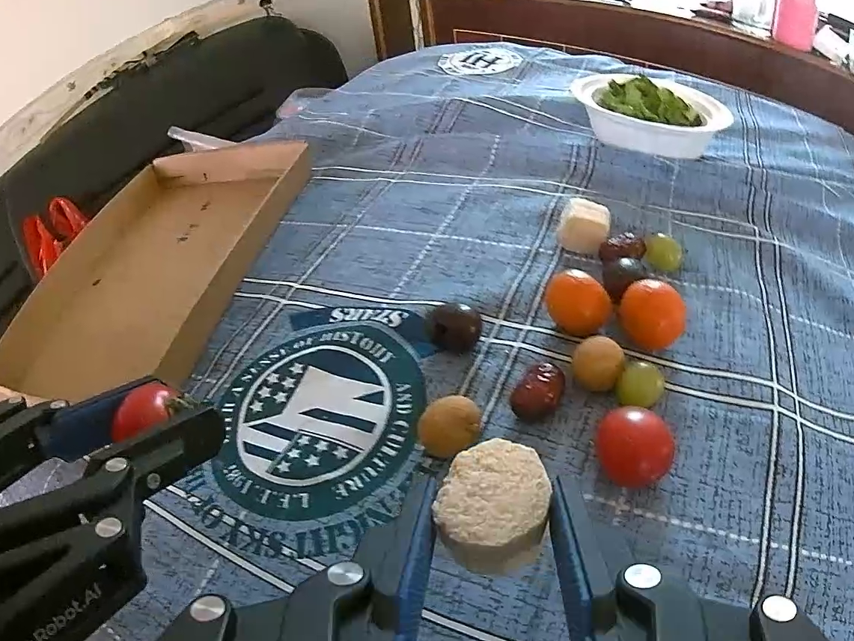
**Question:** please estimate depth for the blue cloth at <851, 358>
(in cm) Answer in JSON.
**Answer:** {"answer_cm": 22.1}

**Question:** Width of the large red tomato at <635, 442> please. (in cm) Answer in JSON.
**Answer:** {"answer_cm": 3.1}

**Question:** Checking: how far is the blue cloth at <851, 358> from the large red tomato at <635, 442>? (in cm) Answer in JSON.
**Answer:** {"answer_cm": 17.6}

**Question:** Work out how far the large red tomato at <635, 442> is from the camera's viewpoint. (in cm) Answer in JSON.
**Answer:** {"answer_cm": 17.5}

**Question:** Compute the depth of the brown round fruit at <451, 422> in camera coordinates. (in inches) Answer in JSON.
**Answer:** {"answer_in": 7.5}

